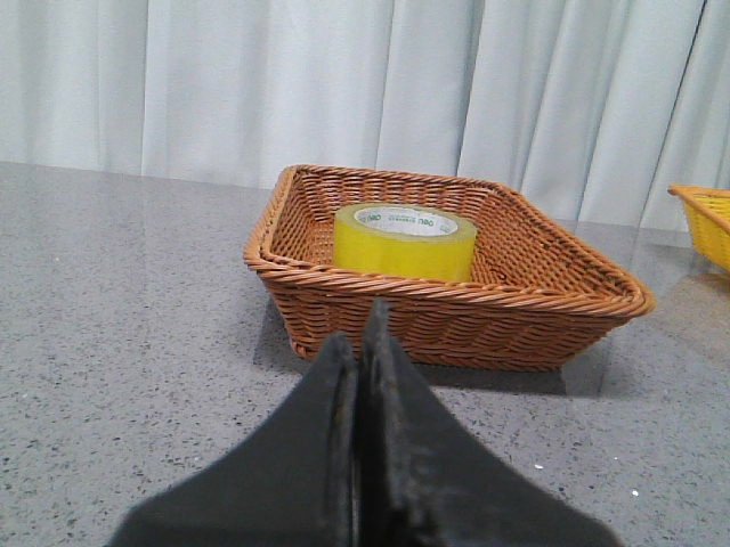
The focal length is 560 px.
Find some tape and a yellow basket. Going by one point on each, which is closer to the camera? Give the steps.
Tape: at (383, 238), depth ≈ 38.9 cm
Yellow basket: at (708, 239), depth ≈ 61.1 cm
Compare the depths: 38.9 < 61.1
Answer: tape
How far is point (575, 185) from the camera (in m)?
0.818
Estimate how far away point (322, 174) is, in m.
0.606
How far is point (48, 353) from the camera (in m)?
0.319
